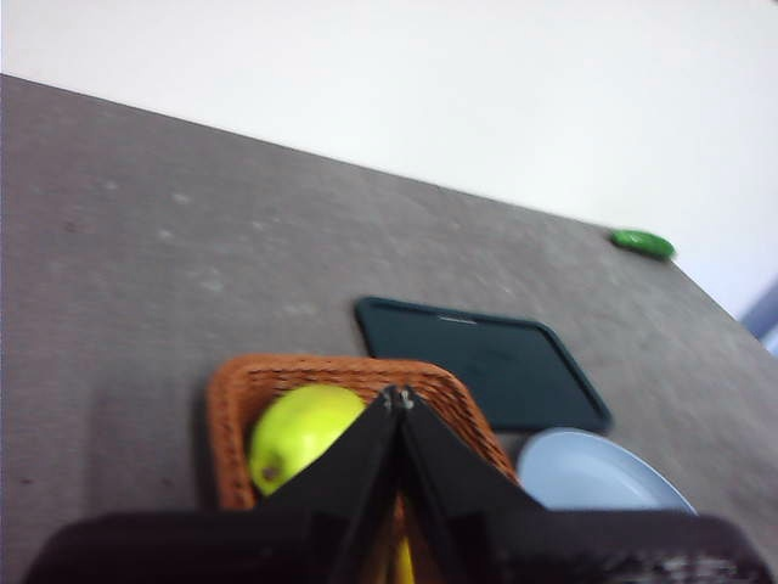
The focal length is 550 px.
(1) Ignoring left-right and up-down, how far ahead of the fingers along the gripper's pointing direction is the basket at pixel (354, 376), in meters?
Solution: 0.237
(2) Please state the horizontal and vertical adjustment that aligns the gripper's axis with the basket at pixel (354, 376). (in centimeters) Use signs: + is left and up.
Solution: (3.2, -12.4)
